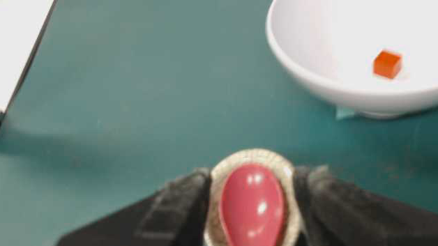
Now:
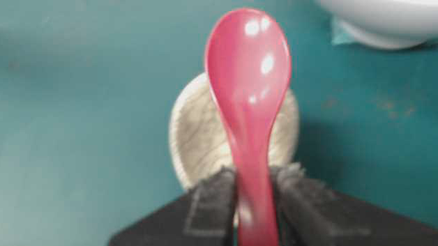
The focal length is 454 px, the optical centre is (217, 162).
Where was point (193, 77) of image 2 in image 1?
[218, 162]
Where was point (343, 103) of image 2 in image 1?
[348, 172]
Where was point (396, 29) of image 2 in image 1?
[379, 108]
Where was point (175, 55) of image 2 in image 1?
[202, 144]
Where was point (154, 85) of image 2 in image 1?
[186, 173]
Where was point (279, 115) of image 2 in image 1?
hidden
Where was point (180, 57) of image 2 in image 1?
[206, 145]
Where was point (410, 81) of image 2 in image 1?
[409, 144]
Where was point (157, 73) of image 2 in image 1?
[187, 162]
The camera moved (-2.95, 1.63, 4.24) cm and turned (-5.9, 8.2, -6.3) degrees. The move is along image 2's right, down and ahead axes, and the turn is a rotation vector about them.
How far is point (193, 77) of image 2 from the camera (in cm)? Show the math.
In image 1: (218, 162)
Lens distortion: small
With the camera's turn undone = (218, 162) rotated by (5.9, -8.2, 6.3) degrees = (155, 111)
Shift in x = 155 - 193 = -38 px
Pixels from centre = 155 - 217 = -62 px
Depth = (focal length * move right - pixels from centre * move ahead) / shift = (454 * (-2.95) - (-62) * 4.24) / (-38) = (-1339.3 - (-262.88)) / (-38) = -1076.42 / (-38) = 28.3 cm
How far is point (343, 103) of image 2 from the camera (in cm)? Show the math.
In image 1: (348, 172)
Lens distortion: small
With the camera's turn undone = (348, 172) rotated by (5.9, -8.2, 6.3) degrees = (281, 136)
Shift in x = 281 - 343 = -62 px
Pixels from centre = 281 - 217 = 64 px
Depth = (focal length * move right - pixels from centre * move ahead) / shift = (454 * (-2.95) - 64 * 4.24) / (-62) = (-1339.3 - 271.36) / (-62) = -1610.66 / (-62) = 26.0 cm
